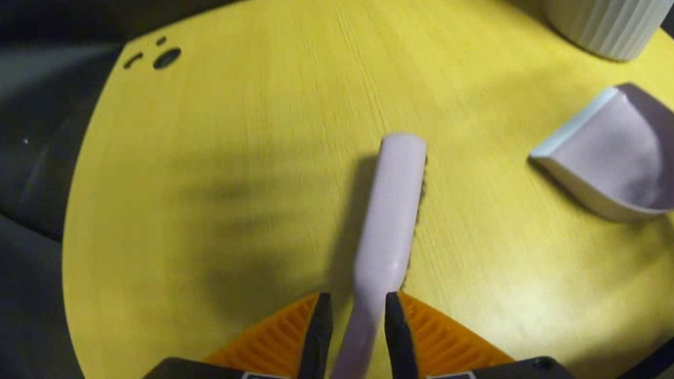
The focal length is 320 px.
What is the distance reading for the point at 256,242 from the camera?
0.818 ft

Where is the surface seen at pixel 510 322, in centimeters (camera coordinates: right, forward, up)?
(12.8, 19.0, -11.8)

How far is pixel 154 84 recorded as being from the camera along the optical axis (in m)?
0.360

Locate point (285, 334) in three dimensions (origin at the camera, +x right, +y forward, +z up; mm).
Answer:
(-19, 104, -61)

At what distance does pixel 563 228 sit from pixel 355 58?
0.280 metres

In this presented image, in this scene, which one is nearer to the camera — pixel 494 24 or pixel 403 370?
pixel 403 370

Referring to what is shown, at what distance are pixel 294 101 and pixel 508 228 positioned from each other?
0.781ft

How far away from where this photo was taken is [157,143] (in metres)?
0.318

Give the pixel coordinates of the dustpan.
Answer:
(620, 152)

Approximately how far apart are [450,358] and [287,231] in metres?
0.183

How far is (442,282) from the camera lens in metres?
0.214

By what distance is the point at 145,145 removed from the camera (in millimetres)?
322

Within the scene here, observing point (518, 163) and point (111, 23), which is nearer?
point (518, 163)

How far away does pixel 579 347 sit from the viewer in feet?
0.541

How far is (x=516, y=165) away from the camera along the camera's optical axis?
9.25 inches

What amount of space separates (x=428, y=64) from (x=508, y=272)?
0.240 meters

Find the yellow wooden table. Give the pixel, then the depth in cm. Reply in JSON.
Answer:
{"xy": [274, 122], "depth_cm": 29.3}

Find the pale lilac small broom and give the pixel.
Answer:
(391, 212)

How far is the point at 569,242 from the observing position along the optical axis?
0.201m

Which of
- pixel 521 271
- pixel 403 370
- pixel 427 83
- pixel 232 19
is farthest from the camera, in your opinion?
pixel 232 19
